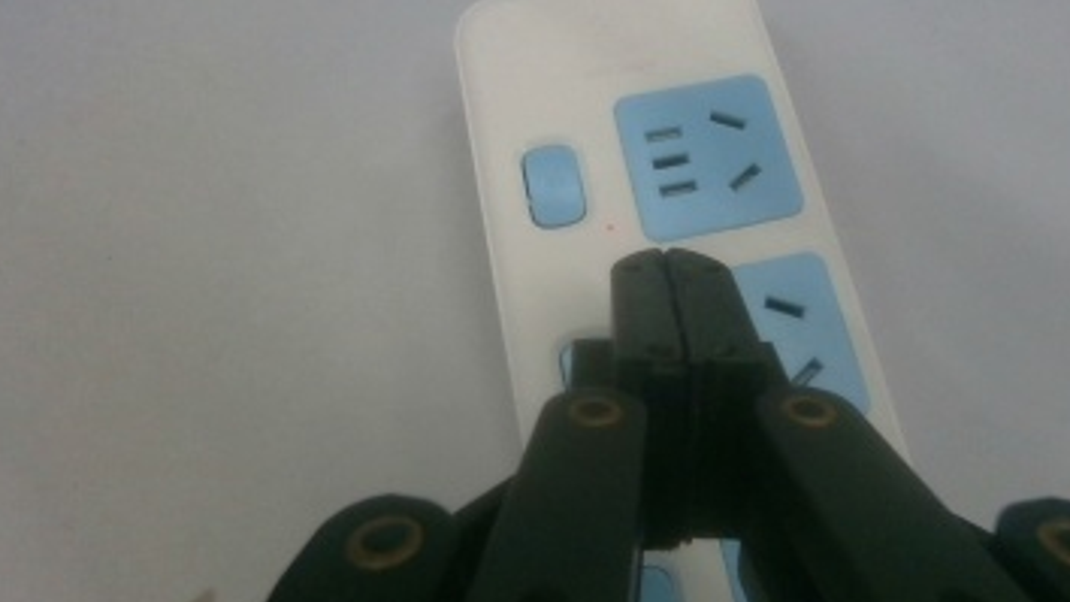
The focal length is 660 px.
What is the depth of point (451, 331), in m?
0.157
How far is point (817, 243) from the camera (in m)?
0.133
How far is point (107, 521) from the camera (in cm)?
14.3
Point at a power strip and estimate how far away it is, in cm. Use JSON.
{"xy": [636, 134], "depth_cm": 14.0}
